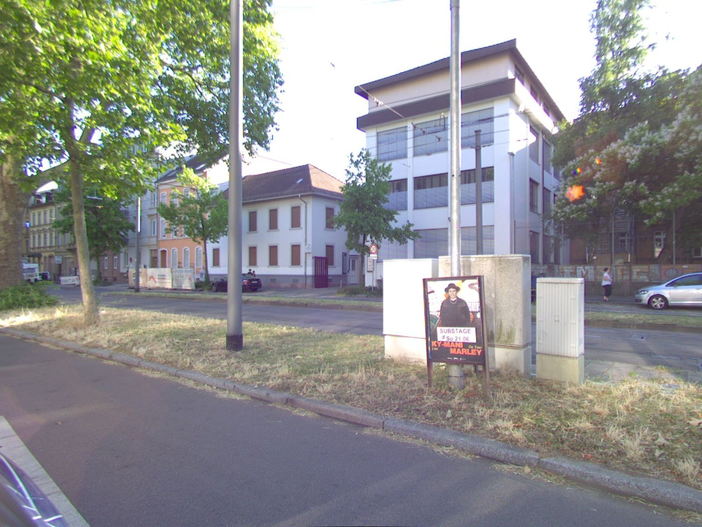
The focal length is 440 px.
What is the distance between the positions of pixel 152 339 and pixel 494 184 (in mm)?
24051

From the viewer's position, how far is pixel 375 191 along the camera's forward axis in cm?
2767

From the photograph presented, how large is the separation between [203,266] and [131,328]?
38047 mm

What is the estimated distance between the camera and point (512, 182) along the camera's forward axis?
27.4 meters

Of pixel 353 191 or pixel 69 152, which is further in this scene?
pixel 353 191

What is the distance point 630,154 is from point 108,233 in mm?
49287

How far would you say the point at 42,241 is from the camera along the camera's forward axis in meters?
73.2

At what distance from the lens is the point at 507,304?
5238mm

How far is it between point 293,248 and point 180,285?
33.7ft

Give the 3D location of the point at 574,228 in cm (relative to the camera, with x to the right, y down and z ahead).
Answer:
(1326, -201, 2556)

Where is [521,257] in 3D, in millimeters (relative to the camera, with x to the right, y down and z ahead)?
(2049, -72, 5174)

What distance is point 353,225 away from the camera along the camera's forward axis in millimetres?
25251

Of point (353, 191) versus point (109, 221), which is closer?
point (353, 191)

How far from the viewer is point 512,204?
89.7ft

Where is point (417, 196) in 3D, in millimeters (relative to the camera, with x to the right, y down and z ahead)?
(4725, -4601, 31030)

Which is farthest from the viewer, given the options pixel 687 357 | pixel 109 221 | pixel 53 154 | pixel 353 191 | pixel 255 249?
pixel 109 221

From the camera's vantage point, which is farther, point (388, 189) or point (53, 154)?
point (388, 189)

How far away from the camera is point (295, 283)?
38284 millimetres

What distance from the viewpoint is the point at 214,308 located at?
20.1 metres

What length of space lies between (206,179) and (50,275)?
30.1m

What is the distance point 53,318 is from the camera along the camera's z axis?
12.4 m

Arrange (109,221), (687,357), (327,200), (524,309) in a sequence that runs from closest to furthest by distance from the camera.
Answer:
(524,309) → (687,357) → (327,200) → (109,221)

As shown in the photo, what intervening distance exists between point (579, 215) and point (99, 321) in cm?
2270
